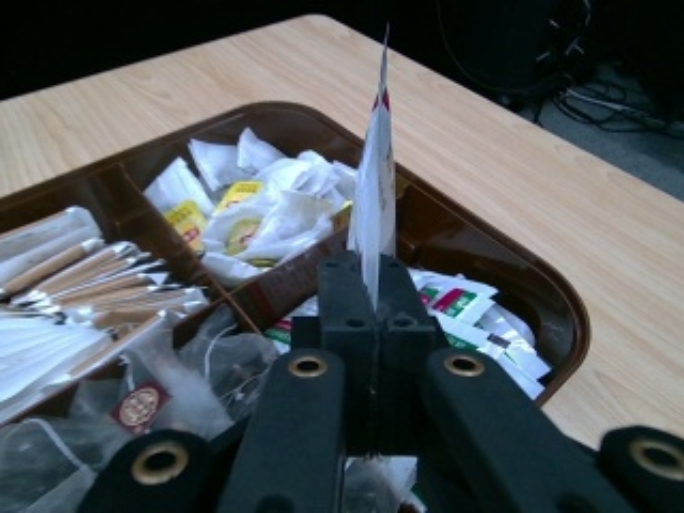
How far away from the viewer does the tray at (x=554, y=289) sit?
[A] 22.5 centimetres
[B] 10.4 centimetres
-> [A]
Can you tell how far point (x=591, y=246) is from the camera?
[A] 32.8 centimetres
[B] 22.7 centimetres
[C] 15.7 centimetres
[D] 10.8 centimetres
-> [A]
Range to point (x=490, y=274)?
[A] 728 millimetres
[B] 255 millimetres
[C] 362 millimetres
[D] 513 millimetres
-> [B]
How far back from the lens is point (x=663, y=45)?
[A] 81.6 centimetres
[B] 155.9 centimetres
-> [B]
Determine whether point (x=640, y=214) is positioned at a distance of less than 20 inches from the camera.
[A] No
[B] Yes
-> [B]
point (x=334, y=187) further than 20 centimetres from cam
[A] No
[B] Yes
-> [B]
